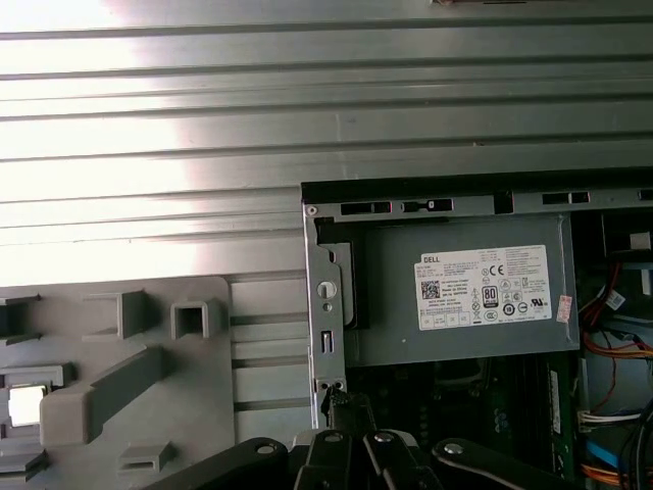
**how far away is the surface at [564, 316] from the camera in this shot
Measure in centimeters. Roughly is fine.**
Approximately 23 centimeters.

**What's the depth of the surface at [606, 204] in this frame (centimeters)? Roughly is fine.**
Approximately 22 centimeters.

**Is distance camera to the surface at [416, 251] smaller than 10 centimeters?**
No.

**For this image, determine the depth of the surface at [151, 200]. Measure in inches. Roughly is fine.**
Approximately 15 inches.

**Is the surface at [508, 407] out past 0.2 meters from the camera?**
Yes.

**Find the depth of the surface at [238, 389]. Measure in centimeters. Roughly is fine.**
Approximately 37 centimeters.

